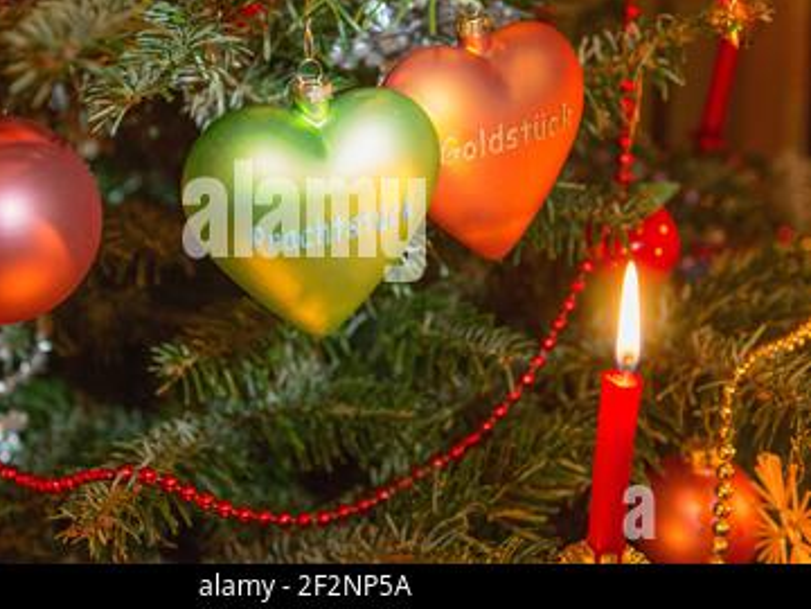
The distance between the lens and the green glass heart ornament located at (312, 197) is 53.8 cm.
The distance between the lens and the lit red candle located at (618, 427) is 53.8 cm.
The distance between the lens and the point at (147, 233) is 66.2 cm.
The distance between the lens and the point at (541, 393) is 68.6 cm.
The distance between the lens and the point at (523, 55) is 57.7 cm.
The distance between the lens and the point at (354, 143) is 53.8 cm.
